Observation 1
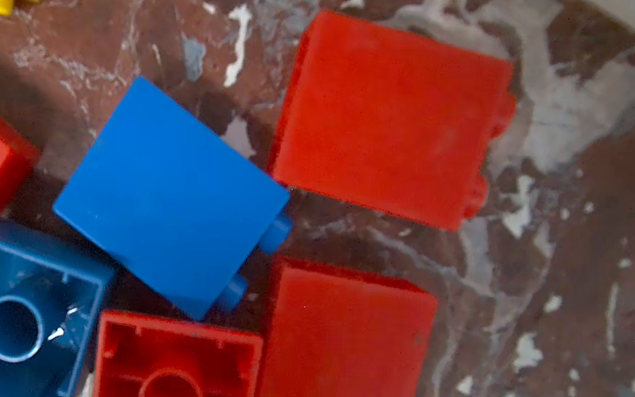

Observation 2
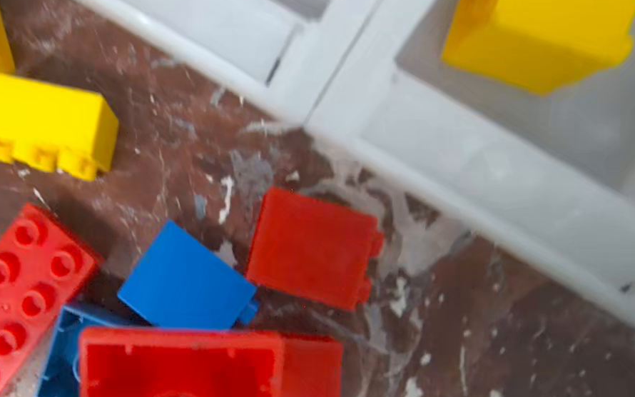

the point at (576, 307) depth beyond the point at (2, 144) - 6.6 cm
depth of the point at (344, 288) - 17.4 cm
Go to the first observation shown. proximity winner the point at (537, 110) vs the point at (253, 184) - The point at (253, 184)
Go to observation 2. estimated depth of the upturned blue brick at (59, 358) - 14.7 cm
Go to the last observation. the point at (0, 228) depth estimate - 16.1 cm
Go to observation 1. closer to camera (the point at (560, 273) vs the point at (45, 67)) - The point at (45, 67)
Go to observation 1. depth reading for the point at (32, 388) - 8.8 cm
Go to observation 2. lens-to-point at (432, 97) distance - 15.2 cm
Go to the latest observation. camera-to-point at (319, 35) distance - 14.2 cm
